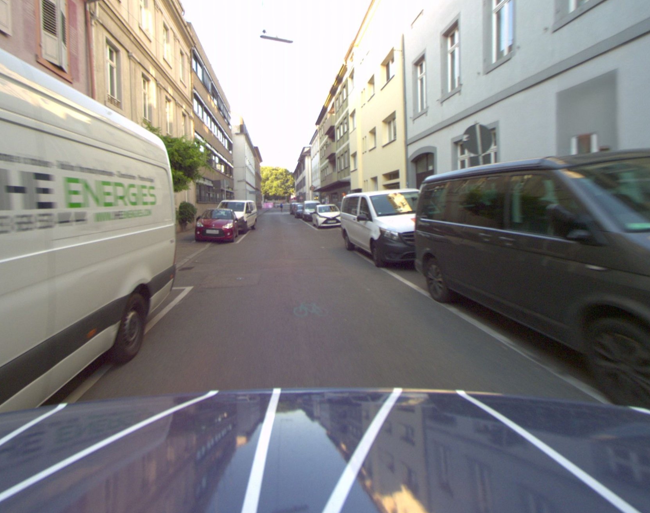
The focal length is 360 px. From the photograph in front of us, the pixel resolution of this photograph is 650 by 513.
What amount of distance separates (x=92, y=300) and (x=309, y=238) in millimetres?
14098

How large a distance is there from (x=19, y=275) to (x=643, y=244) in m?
4.12

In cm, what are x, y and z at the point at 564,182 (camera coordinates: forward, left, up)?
(336, -206, 66)

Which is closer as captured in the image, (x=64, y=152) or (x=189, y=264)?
(x=64, y=152)

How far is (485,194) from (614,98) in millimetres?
4484

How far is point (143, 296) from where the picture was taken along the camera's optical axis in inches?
149

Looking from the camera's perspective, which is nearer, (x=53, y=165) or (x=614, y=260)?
(x=53, y=165)

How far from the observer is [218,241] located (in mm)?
14514

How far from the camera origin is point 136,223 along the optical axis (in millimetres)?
3559

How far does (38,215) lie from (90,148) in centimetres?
91

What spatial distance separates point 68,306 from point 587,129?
911cm

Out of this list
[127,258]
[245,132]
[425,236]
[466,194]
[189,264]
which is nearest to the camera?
[127,258]

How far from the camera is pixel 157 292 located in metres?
4.28

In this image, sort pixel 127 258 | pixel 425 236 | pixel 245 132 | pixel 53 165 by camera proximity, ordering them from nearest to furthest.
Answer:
pixel 53 165 → pixel 127 258 → pixel 425 236 → pixel 245 132

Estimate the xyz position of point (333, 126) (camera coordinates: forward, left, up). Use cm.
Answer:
(3532, -79, 1320)

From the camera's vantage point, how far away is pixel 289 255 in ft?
39.0

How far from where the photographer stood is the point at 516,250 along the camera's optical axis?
3732 millimetres

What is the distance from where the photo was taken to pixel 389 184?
62.3ft

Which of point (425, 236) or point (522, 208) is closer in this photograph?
point (522, 208)

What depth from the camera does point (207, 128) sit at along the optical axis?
26.6 metres

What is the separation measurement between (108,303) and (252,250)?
10.3 meters

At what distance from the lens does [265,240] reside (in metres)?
16.5

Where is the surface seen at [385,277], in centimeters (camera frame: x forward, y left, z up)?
(839, -129, -42)
